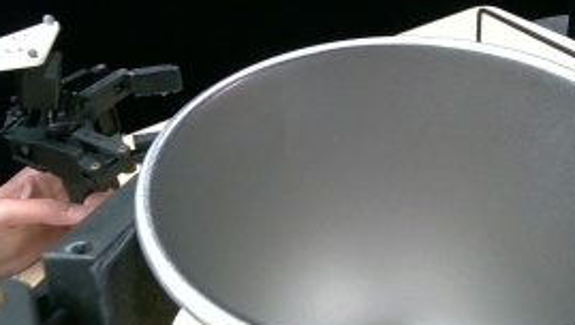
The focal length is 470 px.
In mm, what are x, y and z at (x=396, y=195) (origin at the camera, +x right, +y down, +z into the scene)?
(29, 9, 122)

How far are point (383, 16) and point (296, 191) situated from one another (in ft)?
4.077

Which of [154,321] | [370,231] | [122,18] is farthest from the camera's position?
[122,18]

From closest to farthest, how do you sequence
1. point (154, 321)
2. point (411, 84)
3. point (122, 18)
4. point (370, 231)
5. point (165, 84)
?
point (154, 321) < point (411, 84) < point (370, 231) < point (165, 84) < point (122, 18)

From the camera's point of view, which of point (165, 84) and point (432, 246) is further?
point (165, 84)

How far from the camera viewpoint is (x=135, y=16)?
1019 millimetres

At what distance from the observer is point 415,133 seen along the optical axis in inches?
4.40

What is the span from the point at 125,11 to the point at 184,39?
0.445 ft

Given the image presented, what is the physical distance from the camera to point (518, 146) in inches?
3.65

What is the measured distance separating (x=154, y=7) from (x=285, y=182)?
101.6 cm

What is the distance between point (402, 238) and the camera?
0.127 meters

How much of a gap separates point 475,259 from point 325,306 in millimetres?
42

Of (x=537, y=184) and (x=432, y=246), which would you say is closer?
(x=537, y=184)

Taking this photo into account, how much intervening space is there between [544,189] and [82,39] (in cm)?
106.2

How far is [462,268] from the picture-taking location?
0.119m

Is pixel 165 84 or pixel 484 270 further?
pixel 165 84

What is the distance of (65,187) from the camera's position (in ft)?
1.308

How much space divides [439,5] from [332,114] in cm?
137.0

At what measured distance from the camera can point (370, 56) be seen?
0.103 m

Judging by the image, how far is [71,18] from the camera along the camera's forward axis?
38.56 inches

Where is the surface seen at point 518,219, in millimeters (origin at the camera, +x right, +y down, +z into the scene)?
(51, 12, 97)

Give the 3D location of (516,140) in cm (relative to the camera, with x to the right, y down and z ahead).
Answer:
(4.8, -0.5, 9.3)

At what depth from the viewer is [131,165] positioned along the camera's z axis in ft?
1.113
